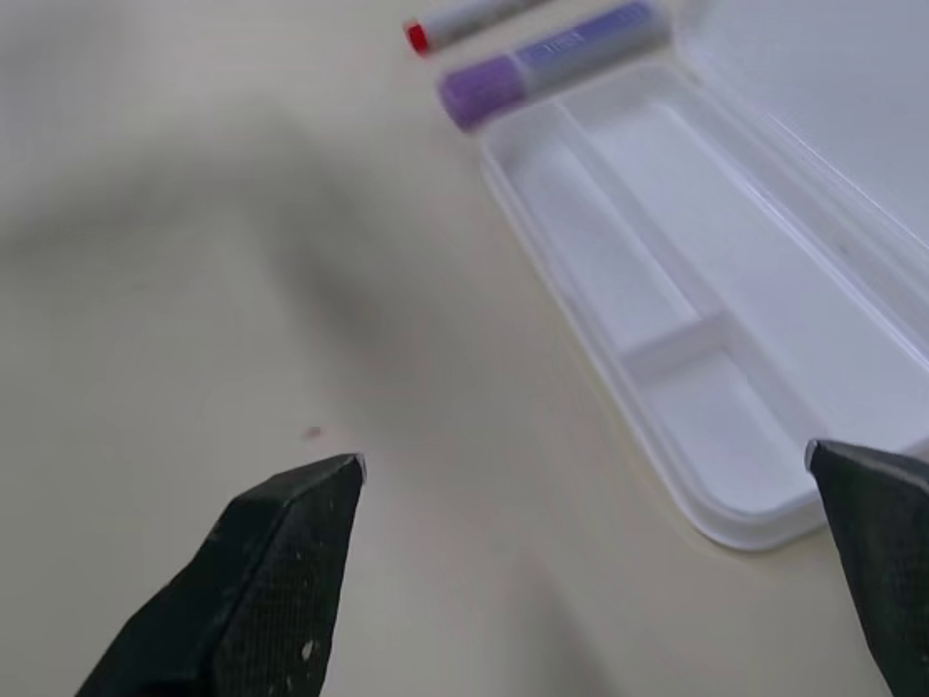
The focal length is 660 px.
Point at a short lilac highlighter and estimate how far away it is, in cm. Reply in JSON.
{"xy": [551, 62], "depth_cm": 30.5}
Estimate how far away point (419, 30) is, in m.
0.377
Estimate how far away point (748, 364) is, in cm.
21.7
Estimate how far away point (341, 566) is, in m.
0.092
